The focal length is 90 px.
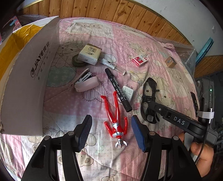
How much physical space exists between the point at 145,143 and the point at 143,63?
298mm

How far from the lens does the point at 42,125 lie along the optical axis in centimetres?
13.0

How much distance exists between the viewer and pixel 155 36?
1.683 feet

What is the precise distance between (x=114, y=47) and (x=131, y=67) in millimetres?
116

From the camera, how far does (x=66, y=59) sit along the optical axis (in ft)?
0.717

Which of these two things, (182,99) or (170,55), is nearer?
(182,99)

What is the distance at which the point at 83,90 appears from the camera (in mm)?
189

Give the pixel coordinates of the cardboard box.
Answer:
[34, 69]

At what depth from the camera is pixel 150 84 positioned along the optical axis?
256 millimetres

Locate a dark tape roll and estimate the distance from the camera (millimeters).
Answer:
[76,61], 216 millimeters

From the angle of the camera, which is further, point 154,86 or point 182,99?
point 182,99

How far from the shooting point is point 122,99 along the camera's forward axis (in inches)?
7.30

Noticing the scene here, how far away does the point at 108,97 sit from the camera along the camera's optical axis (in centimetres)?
20.7

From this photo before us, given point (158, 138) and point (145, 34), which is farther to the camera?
point (145, 34)

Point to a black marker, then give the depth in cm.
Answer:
[118, 89], 20.1 cm

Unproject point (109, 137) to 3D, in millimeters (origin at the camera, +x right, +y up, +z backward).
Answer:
(-4, -91, -166)

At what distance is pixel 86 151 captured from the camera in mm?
140

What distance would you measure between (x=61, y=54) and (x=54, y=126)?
0.215 metres

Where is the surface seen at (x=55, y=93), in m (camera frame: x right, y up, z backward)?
(-0.133, 0.003, -0.171)

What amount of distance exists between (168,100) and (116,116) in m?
0.224
